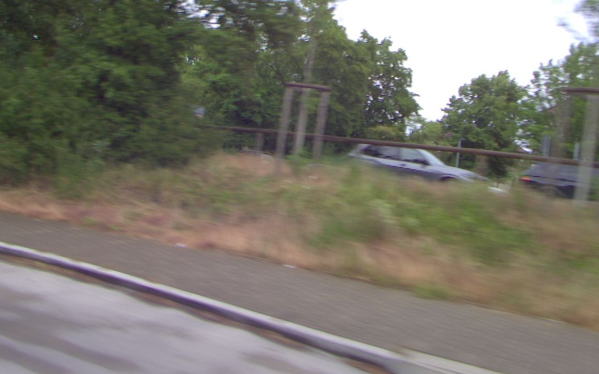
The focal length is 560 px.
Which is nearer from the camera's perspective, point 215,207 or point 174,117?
point 215,207

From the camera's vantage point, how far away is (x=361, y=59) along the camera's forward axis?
35.0 m

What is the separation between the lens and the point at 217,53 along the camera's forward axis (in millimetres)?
11610

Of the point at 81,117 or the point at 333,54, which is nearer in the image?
the point at 81,117

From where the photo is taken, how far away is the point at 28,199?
948 centimetres

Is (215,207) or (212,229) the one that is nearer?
(212,229)

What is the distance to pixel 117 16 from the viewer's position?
1230 cm

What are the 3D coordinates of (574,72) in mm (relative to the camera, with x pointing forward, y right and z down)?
(31868, 15138, -6115)

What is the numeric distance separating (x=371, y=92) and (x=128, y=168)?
3434 centimetres

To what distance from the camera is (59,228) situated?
818cm

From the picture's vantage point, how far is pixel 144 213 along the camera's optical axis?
377 inches

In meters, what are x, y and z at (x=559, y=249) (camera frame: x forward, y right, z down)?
(8.38, 3.71, 0.84)

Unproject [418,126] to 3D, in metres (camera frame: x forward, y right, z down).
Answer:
(39.63, 8.23, -4.08)

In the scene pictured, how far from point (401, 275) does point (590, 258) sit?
2723 millimetres

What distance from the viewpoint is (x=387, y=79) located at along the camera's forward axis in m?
45.1

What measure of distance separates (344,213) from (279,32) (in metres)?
4.94

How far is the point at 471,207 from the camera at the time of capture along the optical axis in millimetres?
9485

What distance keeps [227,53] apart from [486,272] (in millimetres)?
6631

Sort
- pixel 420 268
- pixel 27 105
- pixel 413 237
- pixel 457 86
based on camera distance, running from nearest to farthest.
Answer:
1. pixel 420 268
2. pixel 413 237
3. pixel 27 105
4. pixel 457 86

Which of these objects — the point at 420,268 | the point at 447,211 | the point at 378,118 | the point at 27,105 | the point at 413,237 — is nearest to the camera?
the point at 420,268

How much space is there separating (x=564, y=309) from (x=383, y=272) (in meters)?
2.15

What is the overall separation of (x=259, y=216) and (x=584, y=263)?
4855mm

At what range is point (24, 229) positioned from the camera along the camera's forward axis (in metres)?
7.77
